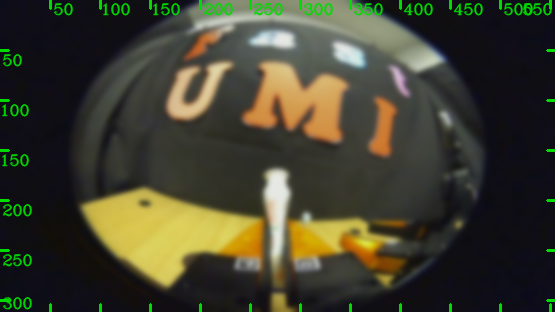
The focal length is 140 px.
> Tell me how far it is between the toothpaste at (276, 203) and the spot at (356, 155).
~55.3 cm
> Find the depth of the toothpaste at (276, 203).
The toothpaste at (276, 203) sits about 12.7 cm away.
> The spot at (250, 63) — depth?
Approximately 45.8 cm.
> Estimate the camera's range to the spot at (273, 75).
About 46.7 cm from the camera.
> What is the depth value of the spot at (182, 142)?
The spot at (182, 142) sits about 48.2 cm away.
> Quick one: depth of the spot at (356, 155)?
The camera is 54.7 cm from the spot at (356, 155).
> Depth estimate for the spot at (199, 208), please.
That's 51.6 cm.
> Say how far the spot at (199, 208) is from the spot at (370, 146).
My estimate is 84.9 cm.
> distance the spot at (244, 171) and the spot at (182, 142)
I get 30.5 cm.
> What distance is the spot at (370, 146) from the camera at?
It's 54.5 cm away.
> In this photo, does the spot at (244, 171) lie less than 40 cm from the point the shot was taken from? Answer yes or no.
No.
